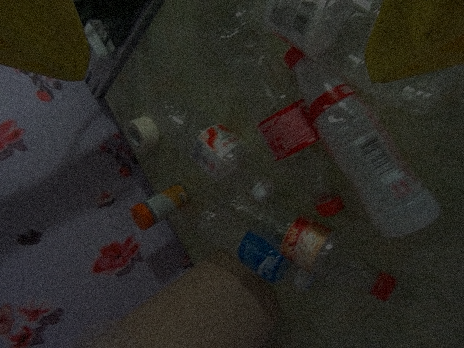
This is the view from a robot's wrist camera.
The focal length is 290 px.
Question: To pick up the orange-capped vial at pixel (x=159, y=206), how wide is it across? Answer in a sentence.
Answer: My estimate is 0.048 meters.

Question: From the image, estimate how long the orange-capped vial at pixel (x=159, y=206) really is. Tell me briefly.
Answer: Roughly 0.116 meters.

